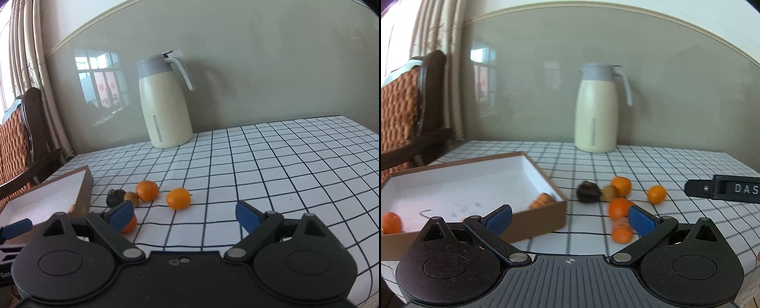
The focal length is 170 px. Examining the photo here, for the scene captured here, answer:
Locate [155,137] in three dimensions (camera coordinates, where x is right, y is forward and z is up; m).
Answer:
(-0.090, 0.507, 0.069)

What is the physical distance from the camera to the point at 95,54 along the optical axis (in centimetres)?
54.0

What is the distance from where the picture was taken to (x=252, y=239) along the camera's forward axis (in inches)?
2.49

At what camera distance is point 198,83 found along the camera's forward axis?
54.3 centimetres

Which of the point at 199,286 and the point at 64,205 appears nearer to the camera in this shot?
the point at 199,286

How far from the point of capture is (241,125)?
0.579 m

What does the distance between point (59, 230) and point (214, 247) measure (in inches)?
6.51

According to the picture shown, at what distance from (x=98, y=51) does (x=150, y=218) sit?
657 millimetres

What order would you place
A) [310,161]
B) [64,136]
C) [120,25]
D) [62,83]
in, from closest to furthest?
1. [310,161]
2. [120,25]
3. [62,83]
4. [64,136]

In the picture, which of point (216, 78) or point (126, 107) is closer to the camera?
point (216, 78)

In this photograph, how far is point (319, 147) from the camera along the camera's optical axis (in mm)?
315

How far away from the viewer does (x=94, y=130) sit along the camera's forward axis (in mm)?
687

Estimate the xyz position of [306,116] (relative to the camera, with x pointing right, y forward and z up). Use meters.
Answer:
(0.438, 0.512, 0.160)

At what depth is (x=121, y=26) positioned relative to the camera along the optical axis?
0.481 meters

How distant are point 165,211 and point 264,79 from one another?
507mm

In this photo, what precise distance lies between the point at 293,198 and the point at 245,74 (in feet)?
1.446

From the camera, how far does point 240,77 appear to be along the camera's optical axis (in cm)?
50.9

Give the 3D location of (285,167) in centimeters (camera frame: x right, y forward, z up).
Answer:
(18.5, 28.9, -1.3)

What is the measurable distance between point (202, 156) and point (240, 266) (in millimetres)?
372

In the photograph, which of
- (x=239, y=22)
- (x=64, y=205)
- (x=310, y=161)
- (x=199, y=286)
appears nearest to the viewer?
(x=199, y=286)

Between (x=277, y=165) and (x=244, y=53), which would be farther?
(x=244, y=53)

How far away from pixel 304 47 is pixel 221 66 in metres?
0.321

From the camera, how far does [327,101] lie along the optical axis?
46.6 cm
